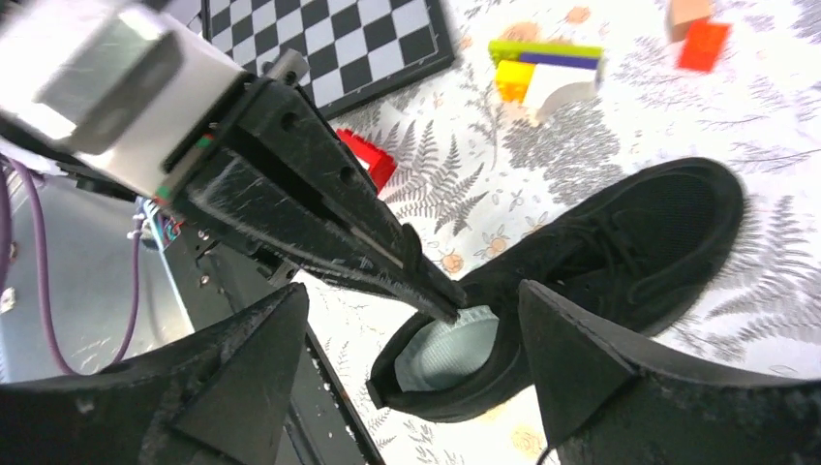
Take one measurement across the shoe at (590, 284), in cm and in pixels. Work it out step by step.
Physical size ≈ 25.3 cm
Opposite edges: (392, 408), (742, 191)
Size in the image = sqrt((742 - 392)^2 + (408 - 191)^2) = 412 px
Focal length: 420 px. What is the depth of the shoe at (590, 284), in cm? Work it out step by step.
Distance = focal length * physical size / size in the image = 420 * 25.3 / 412 = 25.8 cm
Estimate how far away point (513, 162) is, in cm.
37.3
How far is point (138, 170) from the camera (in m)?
0.140
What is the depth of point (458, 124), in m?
0.402
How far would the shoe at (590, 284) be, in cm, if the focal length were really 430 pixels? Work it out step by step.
Distance = focal length * physical size / size in the image = 430 * 25.3 / 412 = 26.4 cm
